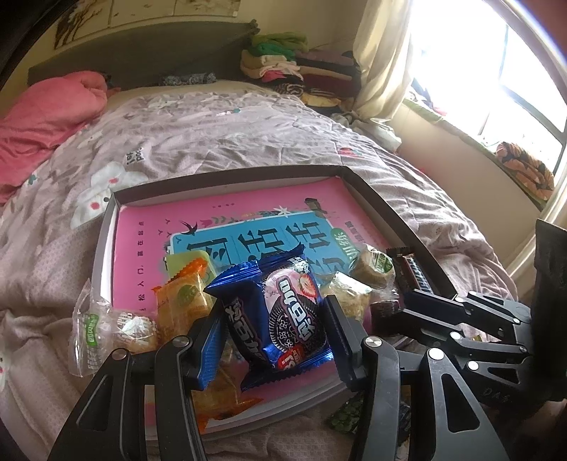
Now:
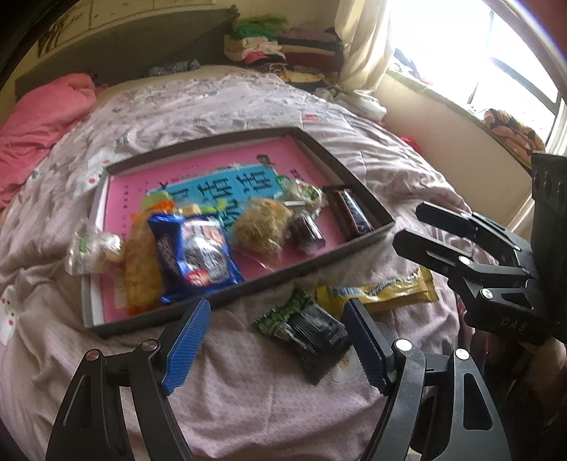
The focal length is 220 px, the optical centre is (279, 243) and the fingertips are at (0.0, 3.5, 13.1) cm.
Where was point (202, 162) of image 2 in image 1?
[238, 201]
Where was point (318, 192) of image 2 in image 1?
[390, 262]
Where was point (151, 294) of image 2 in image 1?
[217, 397]
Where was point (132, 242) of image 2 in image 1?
[165, 329]
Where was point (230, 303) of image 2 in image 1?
[307, 410]
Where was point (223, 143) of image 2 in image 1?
[263, 179]
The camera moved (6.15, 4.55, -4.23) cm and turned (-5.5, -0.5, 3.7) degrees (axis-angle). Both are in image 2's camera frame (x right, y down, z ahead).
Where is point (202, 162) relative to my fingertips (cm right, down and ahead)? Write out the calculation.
Same point in image 1: (238, 201)
Lens distortion: too large to triangulate
Depth ≈ 27.9 cm
Right of the camera ≈ -10.8 cm
Down from the camera ≈ -11.2 cm
Offset = (right, down, depth) - fingertips = (-10.8, -11.2, 27.9) - (0.0, 3.5, 13.1) = (-10.8, -14.7, 14.8) cm
Between the fingers? no
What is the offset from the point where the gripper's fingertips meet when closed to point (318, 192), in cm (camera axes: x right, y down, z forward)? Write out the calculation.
Same point in image 1: (390, 262)
Lens distortion: too large to triangulate
Depth ≈ 22.3 cm
Right of the camera ≈ 4.1 cm
Down from the camera ≈ -5.3 cm
Offset = (right, down, depth) - fingertips = (4.1, -5.3, 22.3) - (0.0, 3.5, 13.1) = (4.1, -8.8, 9.2) cm
Between the fingers? no
